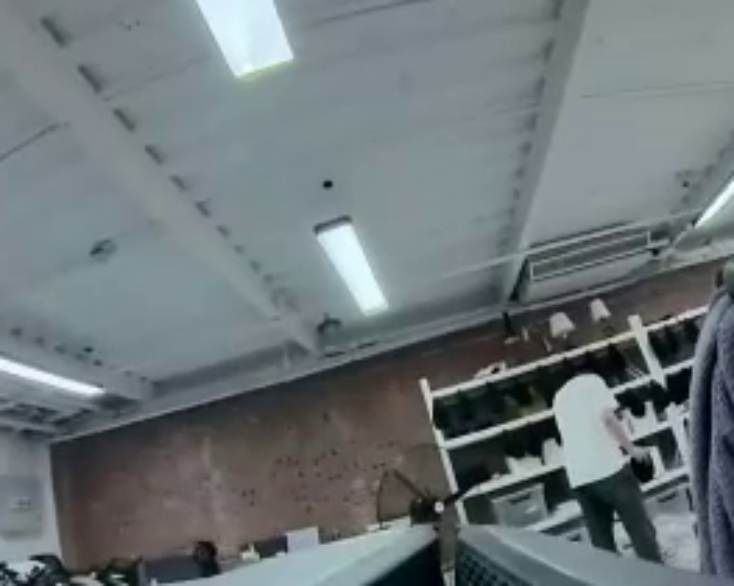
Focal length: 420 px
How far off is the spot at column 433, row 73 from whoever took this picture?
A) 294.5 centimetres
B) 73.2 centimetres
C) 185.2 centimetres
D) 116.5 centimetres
C)
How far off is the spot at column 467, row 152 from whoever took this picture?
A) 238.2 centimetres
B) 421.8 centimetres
A)
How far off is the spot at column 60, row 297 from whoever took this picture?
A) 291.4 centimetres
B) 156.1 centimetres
A)
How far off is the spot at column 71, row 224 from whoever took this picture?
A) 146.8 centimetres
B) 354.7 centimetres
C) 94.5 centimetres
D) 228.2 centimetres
D)
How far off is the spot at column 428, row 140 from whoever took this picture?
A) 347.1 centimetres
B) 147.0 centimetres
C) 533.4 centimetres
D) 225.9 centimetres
D)
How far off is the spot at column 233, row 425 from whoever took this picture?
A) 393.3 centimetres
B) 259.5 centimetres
A)
